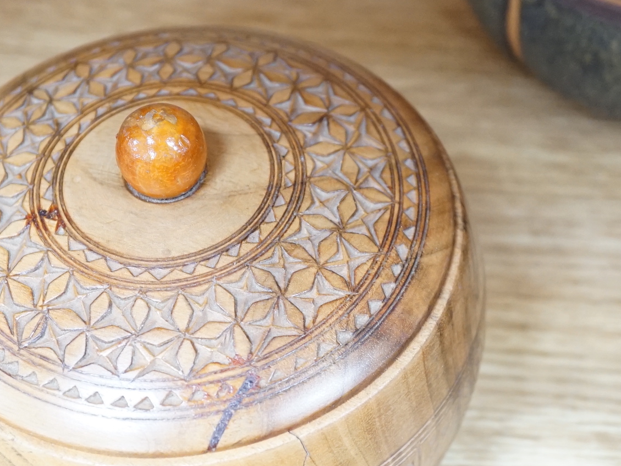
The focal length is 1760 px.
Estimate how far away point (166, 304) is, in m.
0.427
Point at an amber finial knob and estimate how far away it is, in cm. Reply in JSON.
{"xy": [161, 153], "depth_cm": 42.9}
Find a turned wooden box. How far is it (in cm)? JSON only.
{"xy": [192, 311], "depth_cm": 42.6}
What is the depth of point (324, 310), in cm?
43.0
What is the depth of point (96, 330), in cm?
42.6
